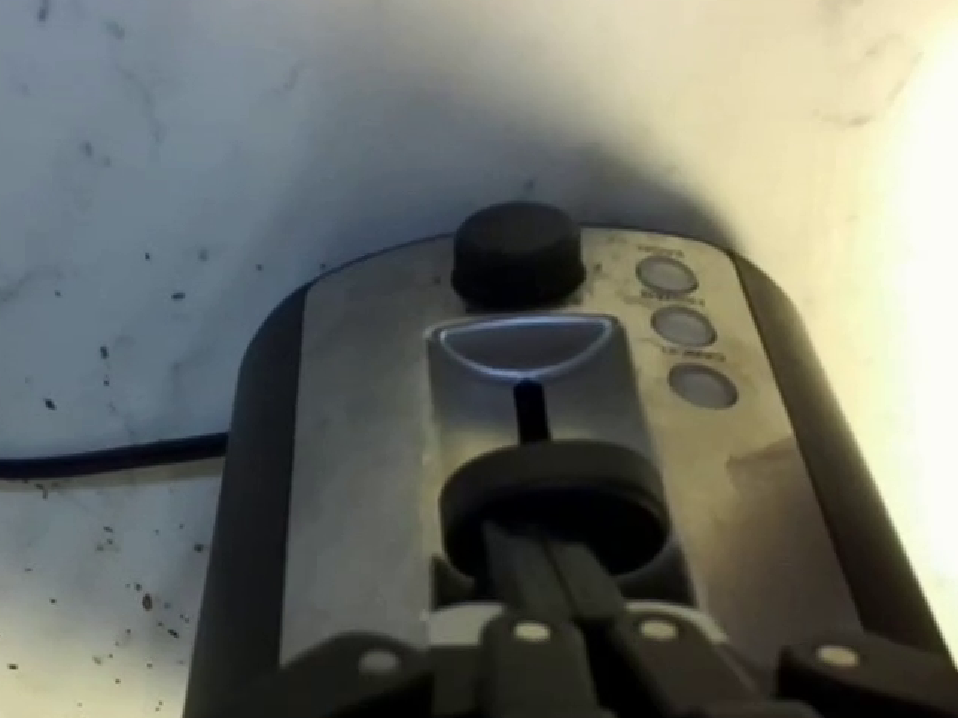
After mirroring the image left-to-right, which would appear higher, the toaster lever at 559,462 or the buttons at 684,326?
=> the buttons
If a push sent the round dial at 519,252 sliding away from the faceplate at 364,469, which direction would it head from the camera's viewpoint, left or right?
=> right
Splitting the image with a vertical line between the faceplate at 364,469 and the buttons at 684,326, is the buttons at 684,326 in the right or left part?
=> right
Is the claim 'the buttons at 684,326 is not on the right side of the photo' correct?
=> no
